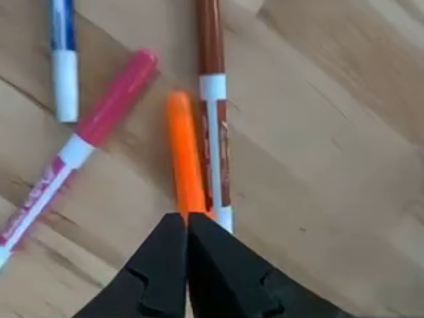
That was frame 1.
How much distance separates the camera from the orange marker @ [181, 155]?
18.9 cm

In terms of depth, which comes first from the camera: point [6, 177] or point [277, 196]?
Point [6, 177]

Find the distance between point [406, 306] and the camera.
23.8 cm

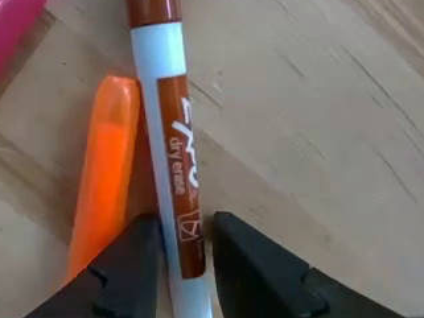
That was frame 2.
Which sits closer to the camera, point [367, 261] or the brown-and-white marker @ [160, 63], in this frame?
The brown-and-white marker @ [160, 63]

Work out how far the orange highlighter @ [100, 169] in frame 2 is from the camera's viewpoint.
9.3 cm

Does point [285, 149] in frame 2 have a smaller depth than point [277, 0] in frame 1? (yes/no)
Yes

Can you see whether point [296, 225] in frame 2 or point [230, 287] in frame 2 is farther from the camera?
Point [296, 225] in frame 2

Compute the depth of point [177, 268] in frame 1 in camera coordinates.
7.4 cm

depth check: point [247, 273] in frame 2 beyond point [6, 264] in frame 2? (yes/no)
No

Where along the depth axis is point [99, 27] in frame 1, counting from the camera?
17.8 cm

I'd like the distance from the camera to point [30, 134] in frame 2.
9.6 cm

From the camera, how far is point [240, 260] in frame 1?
7.9 cm

